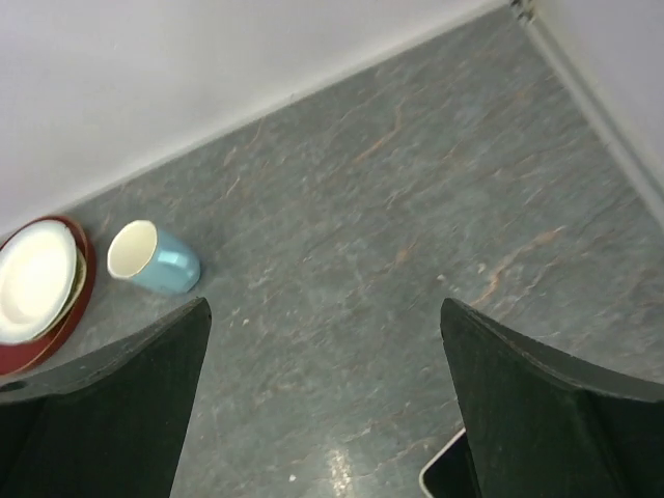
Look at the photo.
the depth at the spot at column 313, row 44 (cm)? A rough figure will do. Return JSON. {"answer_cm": 63}
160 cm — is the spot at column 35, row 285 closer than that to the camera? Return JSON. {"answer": true}
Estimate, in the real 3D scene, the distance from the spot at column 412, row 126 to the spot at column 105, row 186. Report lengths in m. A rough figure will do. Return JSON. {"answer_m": 0.60}
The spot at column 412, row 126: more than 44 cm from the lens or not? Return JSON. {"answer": true}
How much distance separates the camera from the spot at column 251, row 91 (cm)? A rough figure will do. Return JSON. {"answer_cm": 69}
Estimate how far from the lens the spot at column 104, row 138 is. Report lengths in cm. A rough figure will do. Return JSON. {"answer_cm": 71}
